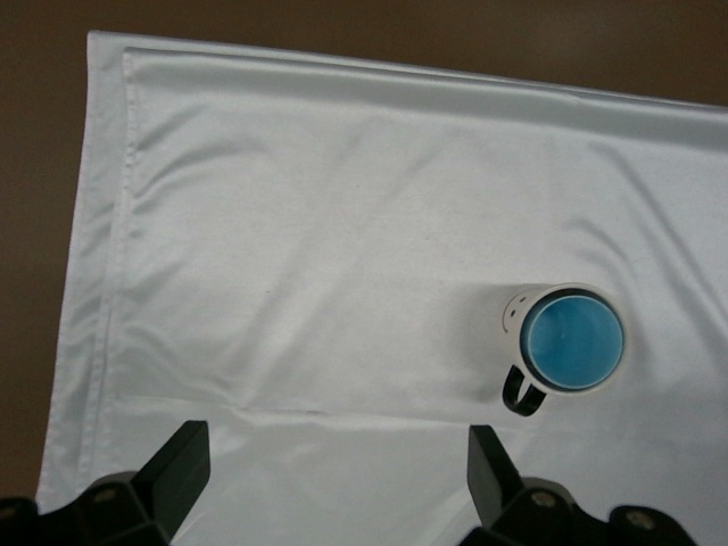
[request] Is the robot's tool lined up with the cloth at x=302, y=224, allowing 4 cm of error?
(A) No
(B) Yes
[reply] A
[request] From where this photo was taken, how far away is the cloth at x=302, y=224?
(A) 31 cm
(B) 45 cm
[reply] B
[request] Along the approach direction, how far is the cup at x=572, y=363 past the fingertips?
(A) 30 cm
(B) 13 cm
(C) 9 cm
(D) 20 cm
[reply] D
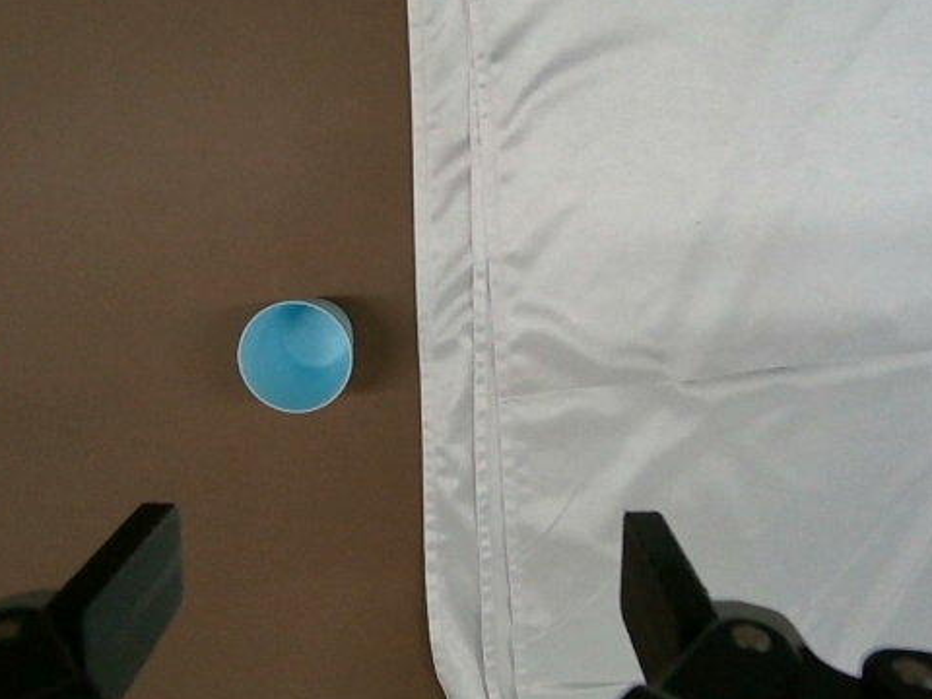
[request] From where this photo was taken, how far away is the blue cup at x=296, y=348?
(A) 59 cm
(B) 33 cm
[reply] A
